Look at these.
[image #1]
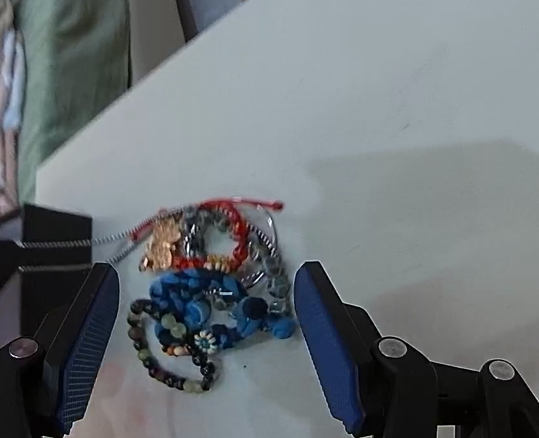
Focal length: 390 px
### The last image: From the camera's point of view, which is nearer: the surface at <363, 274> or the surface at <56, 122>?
surface at <363, 274>

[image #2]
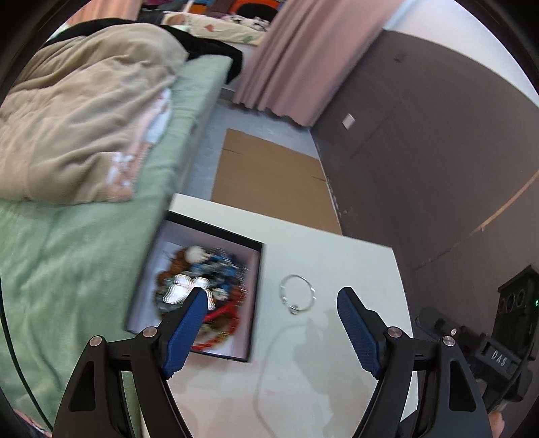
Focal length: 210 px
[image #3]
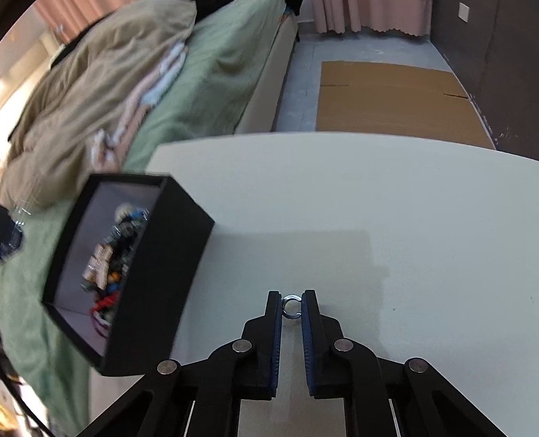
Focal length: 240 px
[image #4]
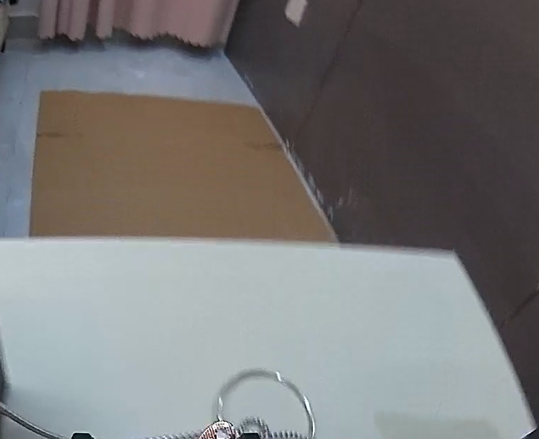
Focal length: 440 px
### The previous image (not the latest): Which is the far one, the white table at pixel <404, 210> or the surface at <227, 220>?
surface at <227, 220>

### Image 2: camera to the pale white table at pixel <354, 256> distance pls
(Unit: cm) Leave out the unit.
34.6

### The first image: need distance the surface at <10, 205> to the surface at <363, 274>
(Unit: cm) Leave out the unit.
39.2

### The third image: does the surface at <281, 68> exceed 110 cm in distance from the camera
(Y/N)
N

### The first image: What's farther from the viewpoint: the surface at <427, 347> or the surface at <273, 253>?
surface at <273, 253>

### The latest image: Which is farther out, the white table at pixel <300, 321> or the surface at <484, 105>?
surface at <484, 105>

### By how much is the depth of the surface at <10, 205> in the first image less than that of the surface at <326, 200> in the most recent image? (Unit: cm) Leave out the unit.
73.0

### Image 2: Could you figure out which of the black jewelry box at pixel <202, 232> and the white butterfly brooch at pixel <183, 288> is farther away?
black jewelry box

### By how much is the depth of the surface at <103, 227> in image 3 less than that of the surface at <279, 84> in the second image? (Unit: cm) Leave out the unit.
103.0

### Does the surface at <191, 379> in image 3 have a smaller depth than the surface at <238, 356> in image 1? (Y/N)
Y

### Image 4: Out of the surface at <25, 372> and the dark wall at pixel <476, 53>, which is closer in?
surface at <25, 372>

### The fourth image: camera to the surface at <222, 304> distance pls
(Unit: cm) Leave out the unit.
22.7

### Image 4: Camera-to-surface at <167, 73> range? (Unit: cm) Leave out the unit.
139.7

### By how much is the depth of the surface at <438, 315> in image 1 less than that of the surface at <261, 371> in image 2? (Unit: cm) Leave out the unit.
4.7

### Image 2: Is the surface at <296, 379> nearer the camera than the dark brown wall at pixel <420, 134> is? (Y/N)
Y

